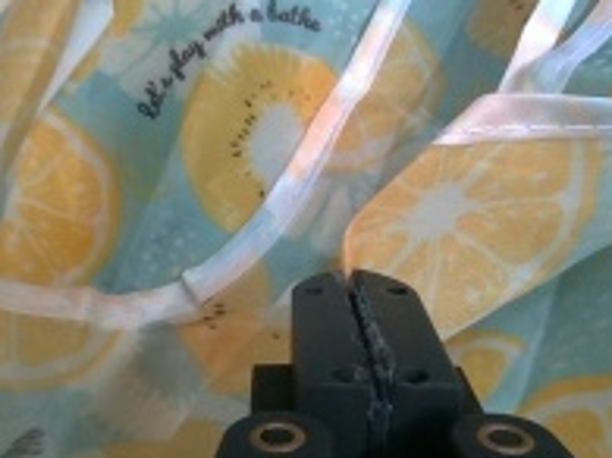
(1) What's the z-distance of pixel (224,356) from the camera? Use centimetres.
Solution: It's about 14.2 cm away.
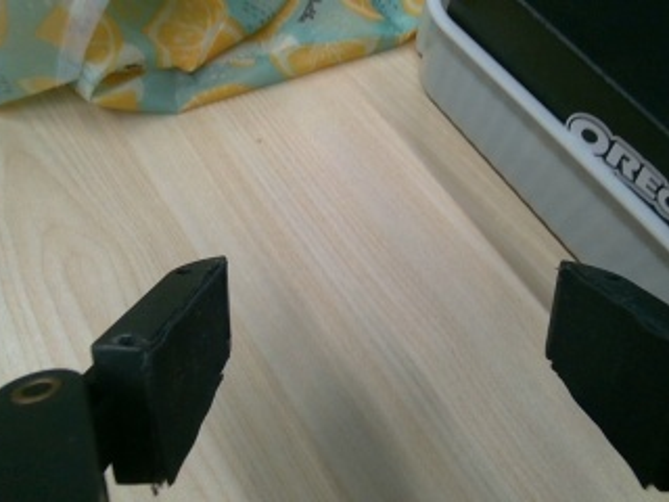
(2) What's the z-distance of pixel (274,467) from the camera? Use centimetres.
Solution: It's about 12.8 cm away.
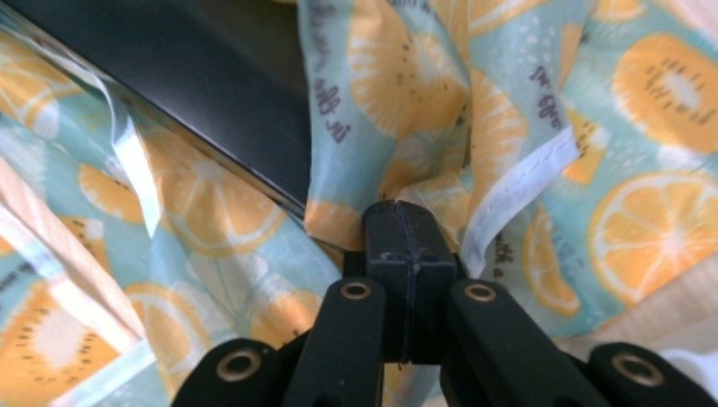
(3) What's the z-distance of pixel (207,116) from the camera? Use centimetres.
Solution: It's about 12.6 cm away.
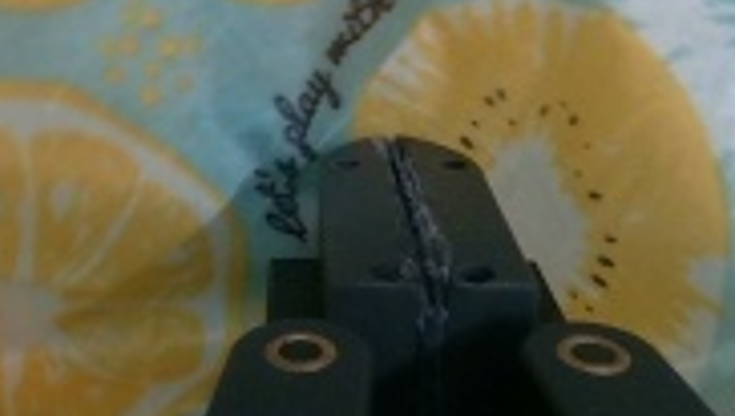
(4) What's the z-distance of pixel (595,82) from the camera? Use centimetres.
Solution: It's about 10.3 cm away.
